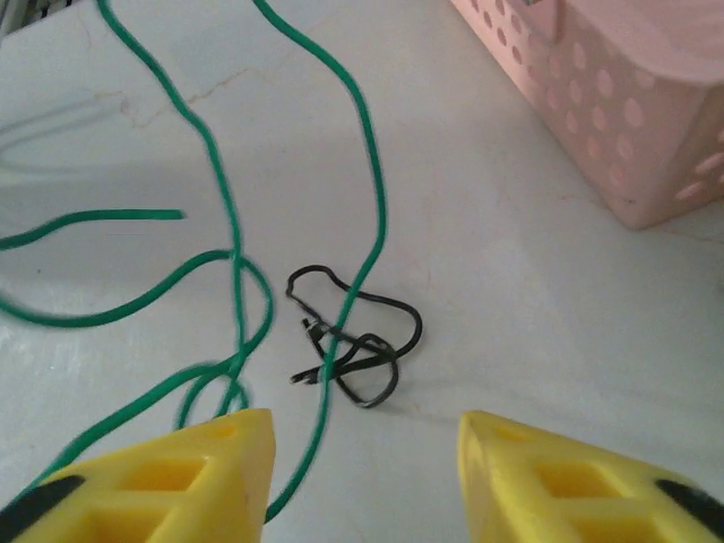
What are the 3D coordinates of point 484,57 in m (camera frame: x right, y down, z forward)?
(0.065, -0.111, 0.228)

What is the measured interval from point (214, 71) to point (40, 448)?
235mm

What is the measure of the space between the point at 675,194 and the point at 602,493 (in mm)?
116

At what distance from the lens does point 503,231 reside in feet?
0.597

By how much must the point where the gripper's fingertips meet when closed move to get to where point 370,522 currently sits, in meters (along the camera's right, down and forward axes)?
(0.002, 0.051, 0.055)

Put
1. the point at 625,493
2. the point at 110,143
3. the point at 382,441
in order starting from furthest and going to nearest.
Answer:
the point at 110,143 → the point at 382,441 → the point at 625,493

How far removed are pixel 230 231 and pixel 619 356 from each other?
0.583 feet

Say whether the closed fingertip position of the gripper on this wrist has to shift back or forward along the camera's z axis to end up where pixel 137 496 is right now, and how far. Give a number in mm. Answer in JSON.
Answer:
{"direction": "back", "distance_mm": 34}

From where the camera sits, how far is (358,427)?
0.164m

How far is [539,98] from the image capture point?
0.619 feet

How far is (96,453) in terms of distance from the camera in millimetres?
189

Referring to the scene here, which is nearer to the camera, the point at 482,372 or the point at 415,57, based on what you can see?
the point at 482,372

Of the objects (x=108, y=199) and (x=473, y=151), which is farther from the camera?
(x=108, y=199)

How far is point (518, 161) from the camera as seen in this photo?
0.639ft

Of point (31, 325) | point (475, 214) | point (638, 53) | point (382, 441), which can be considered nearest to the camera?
point (638, 53)

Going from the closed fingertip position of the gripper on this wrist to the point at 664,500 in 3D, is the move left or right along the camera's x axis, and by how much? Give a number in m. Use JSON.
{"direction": "right", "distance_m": 0.039}

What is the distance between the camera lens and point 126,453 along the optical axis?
71 millimetres

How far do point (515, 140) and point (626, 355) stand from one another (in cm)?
10.3

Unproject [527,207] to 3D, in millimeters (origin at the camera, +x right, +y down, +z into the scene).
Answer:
(70, -27, 184)

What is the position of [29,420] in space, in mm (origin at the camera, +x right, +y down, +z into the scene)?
(-155, 70, 207)

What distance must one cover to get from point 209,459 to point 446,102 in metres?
0.202

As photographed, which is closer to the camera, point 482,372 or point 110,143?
point 482,372

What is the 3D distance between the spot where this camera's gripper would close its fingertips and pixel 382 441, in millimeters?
71

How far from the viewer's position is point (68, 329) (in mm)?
226

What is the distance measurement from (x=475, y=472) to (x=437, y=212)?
0.419 ft

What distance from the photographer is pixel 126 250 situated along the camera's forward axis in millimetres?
239

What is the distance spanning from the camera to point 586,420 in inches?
5.68
